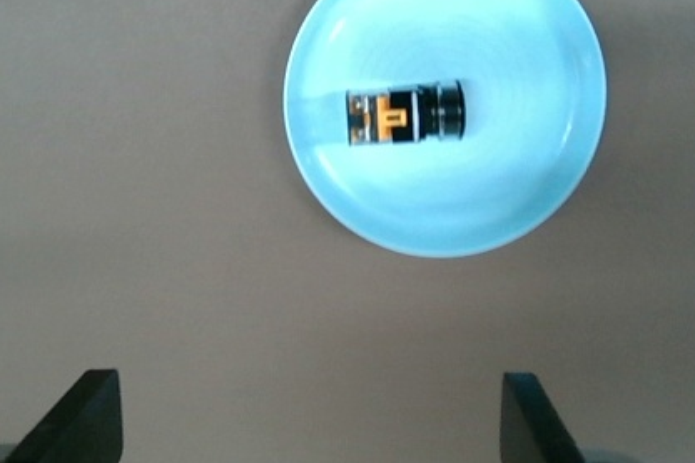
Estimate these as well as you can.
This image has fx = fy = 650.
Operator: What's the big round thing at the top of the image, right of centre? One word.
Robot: Plate
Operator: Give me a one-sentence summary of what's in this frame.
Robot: A small black and orange cylindrical component lies on a round light-blue plate on a plain brownish-grey surface, with two dark gripper fingers at the bottom edge.
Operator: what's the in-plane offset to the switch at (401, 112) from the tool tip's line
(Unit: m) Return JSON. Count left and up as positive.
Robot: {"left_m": -0.038, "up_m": 0.072}
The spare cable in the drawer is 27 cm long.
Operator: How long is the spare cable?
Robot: The spare cable is 27 cm long.
